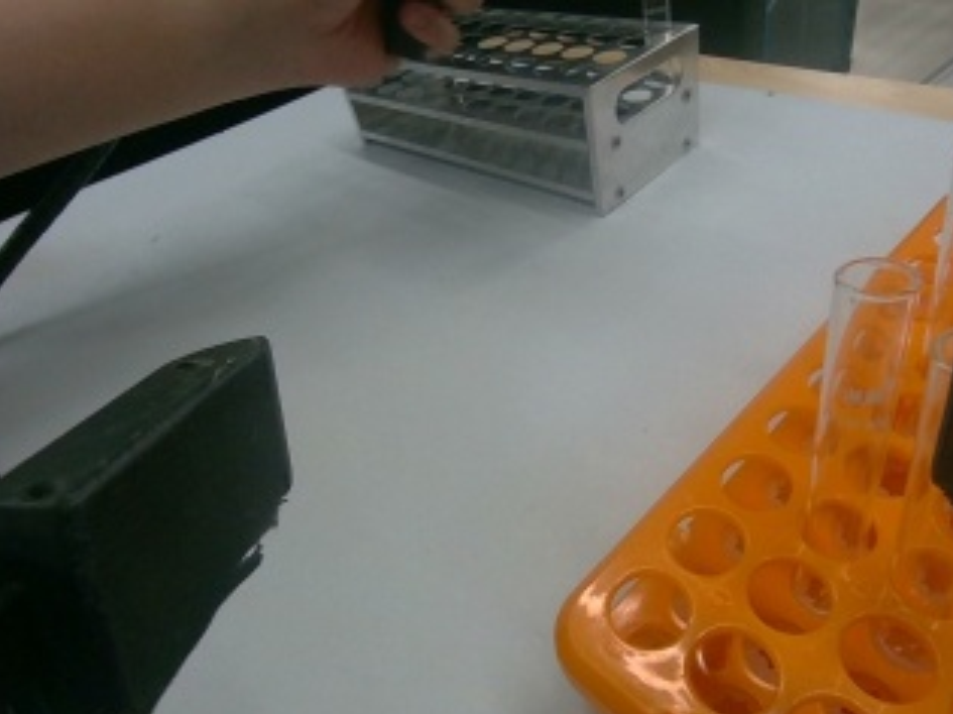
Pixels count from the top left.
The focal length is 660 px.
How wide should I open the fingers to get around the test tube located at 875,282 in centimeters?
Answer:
1.4 cm
